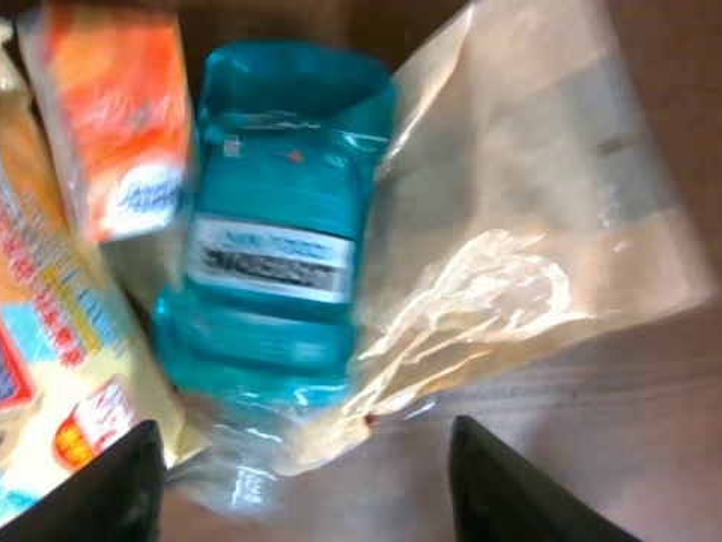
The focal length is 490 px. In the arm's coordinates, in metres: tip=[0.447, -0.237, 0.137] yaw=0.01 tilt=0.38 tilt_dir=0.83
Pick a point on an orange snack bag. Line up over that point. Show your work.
Orange snack bag: at (103, 50)
Going straight down, the gripper lands at: (241, 321)
Gap right in the picture ~ -0.043 m
Gap up in the picture ~ 0.091 m
Picture right, in the arm's axes = (cos(yaw), sin(yaw)) = (cos(0.01), sin(0.01)) = (1.000, 0.010)
Picture up, in the arm's axes = (-sin(yaw), cos(yaw)) = (-0.010, 1.000)
Move = gap right * picture right + gap up * picture up = -0.043 * (1.000, 0.010) + 0.091 * (-0.010, 1.000) = (-0.044, 0.091) m
Goal = tip + move = (0.447, -0.237) + (-0.044, 0.091) = (0.403, -0.146) m
Length of the move = sqrt((-0.044)**2 + 0.091**2) = 0.101 m
Lined up before the move (within 0.02 m)? 0.101 >= 0.02, so no
